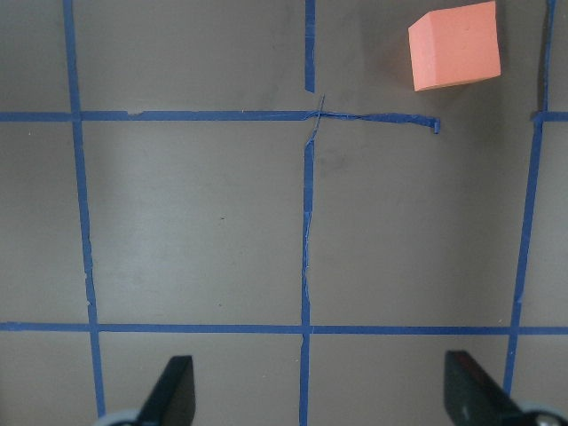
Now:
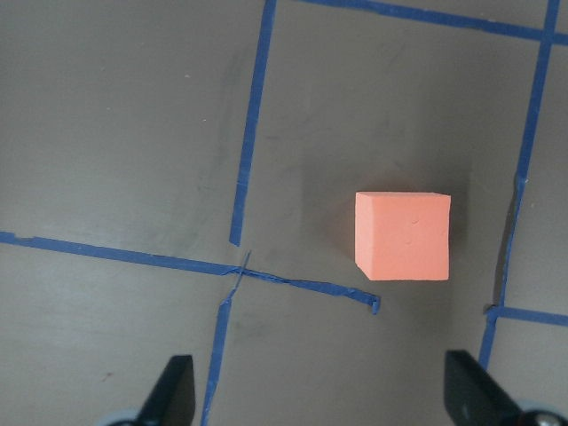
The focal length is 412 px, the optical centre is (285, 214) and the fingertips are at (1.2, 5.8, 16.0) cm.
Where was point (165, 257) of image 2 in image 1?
[254, 112]
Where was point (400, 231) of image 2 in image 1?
[456, 38]
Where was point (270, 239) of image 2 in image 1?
[339, 82]
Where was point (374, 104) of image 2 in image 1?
out of view
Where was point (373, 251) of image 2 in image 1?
[435, 60]
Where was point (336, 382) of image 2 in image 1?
[411, 198]
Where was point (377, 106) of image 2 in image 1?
out of view
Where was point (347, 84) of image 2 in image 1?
out of view
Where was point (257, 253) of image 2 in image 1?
[330, 96]
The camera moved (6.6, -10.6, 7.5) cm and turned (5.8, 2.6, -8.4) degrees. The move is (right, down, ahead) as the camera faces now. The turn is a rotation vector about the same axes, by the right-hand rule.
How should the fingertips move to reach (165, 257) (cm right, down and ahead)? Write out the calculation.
Same point in image 1: (254, 112)
Lens distortion: small
Corrected for the turn = (254, 112) rotated by (-5.8, -2.6, 8.4) degrees = (248, 150)
Parallax in y = 150 − 257 = -107 px
Pixels from centre = 150 − 214 = -64 px
Depth = (focal length × move down − pixels from centre × move ahead) ÷ parallax = (412 × (-10.6) − (-64) × 7.5) ÷ (-107) = (-4367.2 − (-480)) ÷ (-107) = -3887.2 ÷ (-107) = 36.3 cm
Right of the camera = (x − centre x) × depth ÷ focal length = (165 − 285) × 36.3 ÷ 412 = -10.6 cm
Down from the camera = (y − centre y) × depth ÷ focal length = (257 − 214) × 36.3 ÷ 412 = 3.8 cm
Offset = (right, down, depth) − fingertips = (-10.6, 3.8, 36.3) − (1.2, 5.8, 16.0) = (-11.8, -2.0, 20.3) cm
Is that point where the fingertips would close? no
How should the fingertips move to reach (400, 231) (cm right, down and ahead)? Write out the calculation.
Same point in image 1: (456, 38)
Lens distortion: small
Corrected for the turn = (456, 38) rotated by (-5.8, -2.6, 8.4) degrees = (449, 112)
Parallax in y = 112 − 231 = -119 px
Pixels from centre = 112 − 214 = -102 px
Depth = (focal length × move down − pixels from centre × move ahead) ÷ parallax = (412 × (-10.6) − (-102) × 7.5) ÷ (-119) = (-4367.2 − (-765)) ÷ (-119) = -3602.2 ÷ (-119) = 30.3 cm
Right of the camera = (x − centre x) × depth ÷ focal length = (400 − 285) × 30.3 ÷ 412 = 8.5 cm
Down from the camera = (y − centre y) × depth ÷ focal length = (231 − 214) × 30.3 ÷ 412 = 1.3 cm
Offset = (right, down, depth) − fingertips = (8.5, 1.3, 30.3) − (1.2, 5.8, 16.0) = (7.3, -4.5, 14.3) cm
Is that point where the fingertips would close? no
